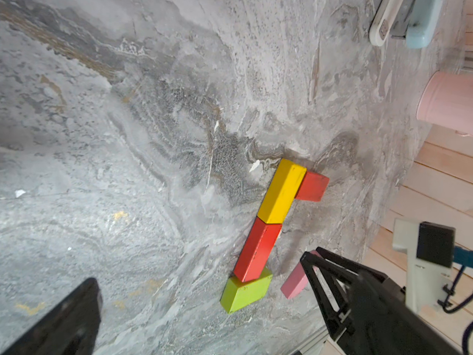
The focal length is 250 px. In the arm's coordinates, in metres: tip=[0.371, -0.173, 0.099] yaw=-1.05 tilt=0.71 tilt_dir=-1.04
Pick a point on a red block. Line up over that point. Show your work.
Red block: at (264, 232)
Spot straight below the gripper: (136, 183)
Offset right in the image ~ 0.105 m
Offset up in the image ~ -0.095 m
Image right, in the arm's axes = (cos(yaw), sin(yaw)) = (cos(-1.05), sin(-1.05)) = (0.498, -0.867)
Image up, in the arm's axes = (-sin(yaw), cos(yaw)) = (0.867, 0.498)
Move = offset right * image right + offset up * image up = 0.105 * (0.498, -0.867) + (-0.095) * (0.867, 0.498) = (-0.030, -0.138) m
Goal = tip + move = (0.371, -0.173) + (-0.030, -0.138) = (0.341, -0.311) m
Distance to move = sqrt((-0.030)**2 + (-0.138)**2) = 0.141 m
Lined up before moving (within 0.02 m)? 0.141 >= 0.02, so no
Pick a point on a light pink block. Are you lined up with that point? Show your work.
Light pink block: at (297, 281)
Spot straight below the gripper: (136, 183)
Offset right in the image ~ 0.154 m
Offset up in the image ~ -0.189 m
Image right, in the arm's axes = (cos(yaw), sin(yaw)) = (cos(-1.05), sin(-1.05)) = (0.498, -0.867)
Image up, in the arm's axes = (-sin(yaw), cos(yaw)) = (0.867, 0.498)
Move = offset right * image right + offset up * image up = 0.154 * (0.498, -0.867) + (-0.189) * (0.867, 0.498) = (-0.087, -0.228) m
Goal = tip + move = (0.371, -0.173) + (-0.087, -0.228) = (0.284, -0.401) m
Distance to move = sqrt((-0.087)**2 + (-0.228)**2) = 0.244 m
Lined up (within 0.02 m)? 0.244 >= 0.02, so no
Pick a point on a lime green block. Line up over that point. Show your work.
Lime green block: at (242, 294)
Spot straight below the gripper: (136, 183)
Offset right in the image ~ 0.078 m
Offset up in the image ~ -0.155 m
Image right, in the arm's axes = (cos(yaw), sin(yaw)) = (cos(-1.05), sin(-1.05)) = (0.498, -0.867)
Image up, in the arm's axes = (-sin(yaw), cos(yaw)) = (0.867, 0.498)
Move = offset right * image right + offset up * image up = 0.078 * (0.498, -0.867) + (-0.155) * (0.867, 0.498) = (-0.096, -0.145) m
Goal = tip + move = (0.371, -0.173) + (-0.096, -0.145) = (0.275, -0.318) m
Distance to move = sqrt((-0.096)**2 + (-0.145)**2) = 0.174 m
Lined up before moving (within 0.02 m)? 0.174 >= 0.02, so no
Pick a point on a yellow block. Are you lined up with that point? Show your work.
Yellow block: at (275, 207)
Spot straight below the gripper: (136, 183)
Offset right in the image ~ 0.116 m
Offset up in the image ~ -0.071 m
Image right, in the arm's axes = (cos(yaw), sin(yaw)) = (cos(-1.05), sin(-1.05)) = (0.498, -0.867)
Image up, in the arm's axes = (-sin(yaw), cos(yaw)) = (0.867, 0.498)
Move = offset right * image right + offset up * image up = 0.116 * (0.498, -0.867) + (-0.071) * (0.867, 0.498) = (-0.004, -0.136) m
Goal = tip + move = (0.371, -0.173) + (-0.004, -0.136) = (0.367, -0.309) m
Distance to move = sqrt((-0.004)**2 + (-0.136)**2) = 0.136 m
Lined up (within 0.02 m)? 0.136 >= 0.02, so no
